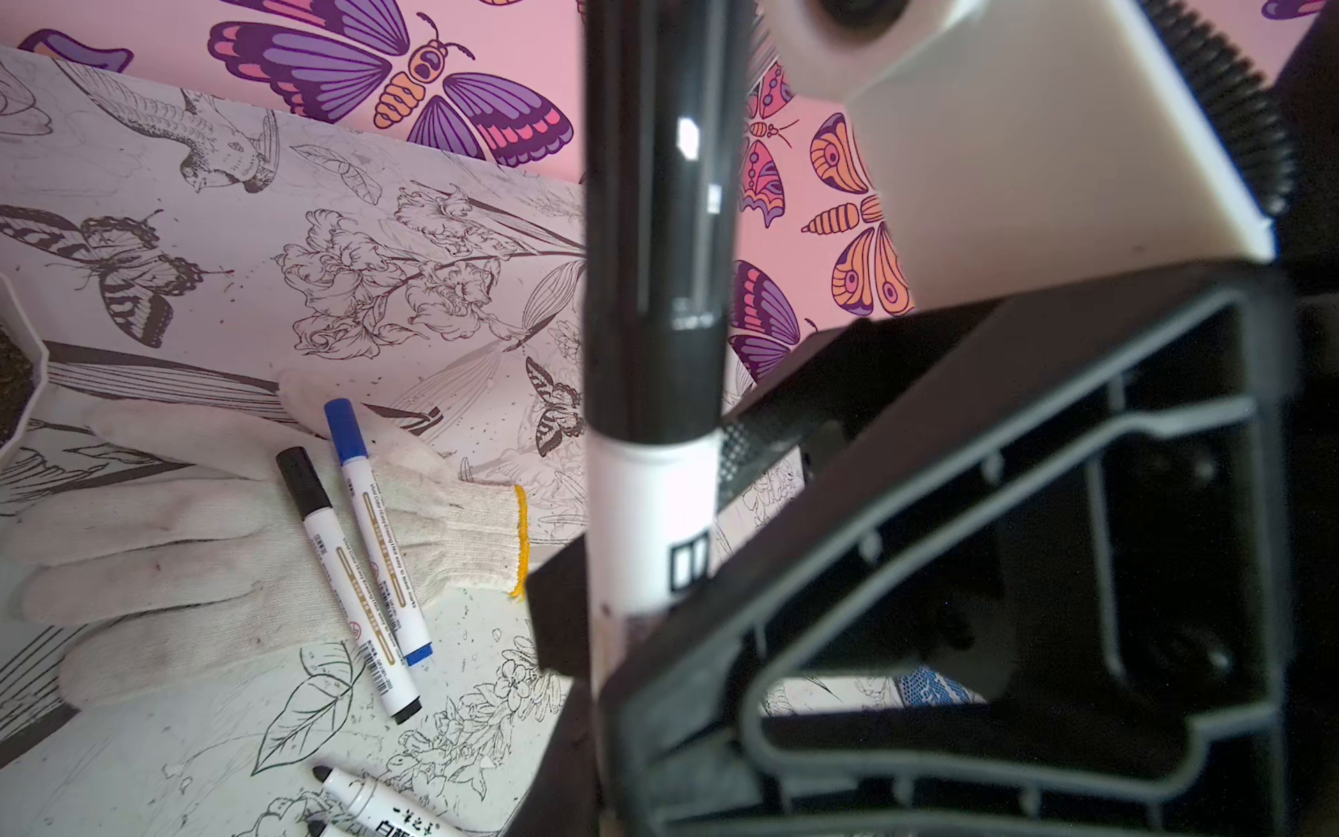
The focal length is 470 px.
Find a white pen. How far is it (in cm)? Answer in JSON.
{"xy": [379, 809], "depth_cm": 19.9}
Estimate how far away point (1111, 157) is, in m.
0.070
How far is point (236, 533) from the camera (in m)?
0.220
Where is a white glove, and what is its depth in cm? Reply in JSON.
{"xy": [137, 547], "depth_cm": 19.7}
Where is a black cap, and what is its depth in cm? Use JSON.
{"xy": [295, 463], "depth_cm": 23.8}
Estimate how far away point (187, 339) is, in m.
0.254
